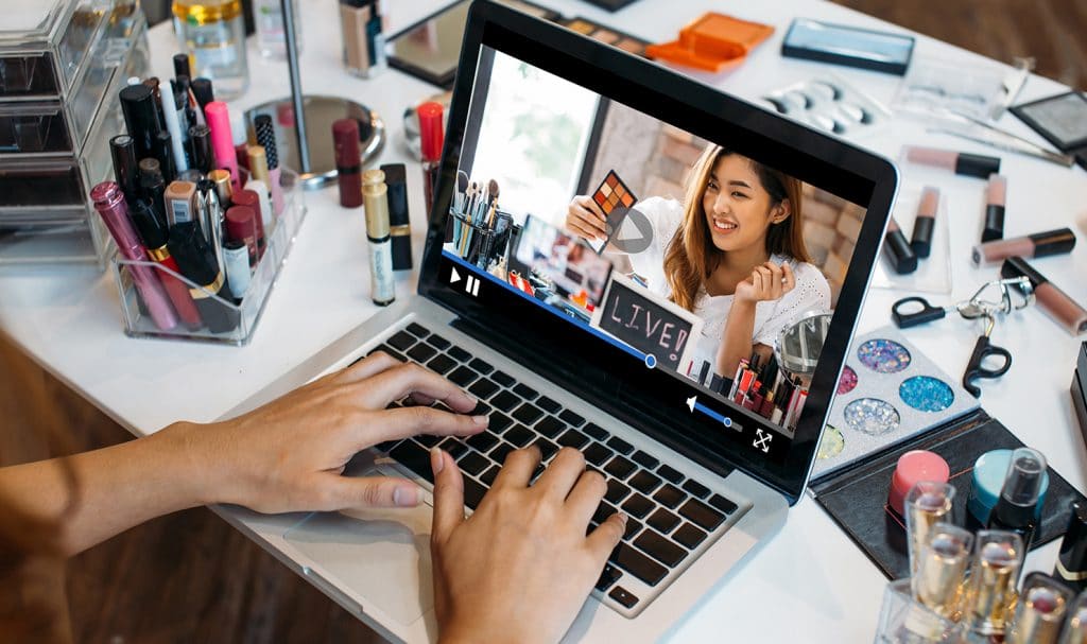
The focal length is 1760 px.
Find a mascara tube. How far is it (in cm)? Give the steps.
Pixel: (378, 237)
Opposite edges: (373, 170), (383, 306)
Size in the image = sqrt((383 - 373)^2 + (306 - 170)^2) = 136 px
Real size ≈ 9.3 cm
Distance from the camera = focal length * real size / size in the image = 1760 * 9.3 / 136 = 120.4 cm
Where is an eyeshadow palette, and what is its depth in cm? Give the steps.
Pixel: (886, 400)
Opposite edges: (812, 469), (934, 363)
Size in the image = sqrt((934 - 812)^2 + (469 - 363)^2) = 162 px
Real size ≈ 10.6 cm
Distance from the camera = focal length * real size / size in the image = 1760 * 10.6 / 162 = 115.2 cm
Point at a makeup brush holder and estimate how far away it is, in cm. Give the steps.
Pixel: (222, 303)
Opposite edges: (131, 335), (305, 216)
Size in the image = sqrt((305 - 131)^2 + (335 - 216)^2) = 211 px
Real size ≈ 14.4 cm
Distance from the camera = focal length * real size / size in the image = 1760 * 14.4 / 211 = 120.1 cm
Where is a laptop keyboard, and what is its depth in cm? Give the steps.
Pixel: (555, 427)
Opposite edges: (376, 349), (695, 547)
Size in the image = sqrt((695 - 376)^2 + (547 - 349)^2) = 375 px
Real size ≈ 23.4 cm
Distance from the camera = focal length * real size / size in the image = 1760 * 23.4 / 375 = 109.8 cm
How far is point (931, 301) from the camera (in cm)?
123.9
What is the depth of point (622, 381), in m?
1.126
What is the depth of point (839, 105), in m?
1.410
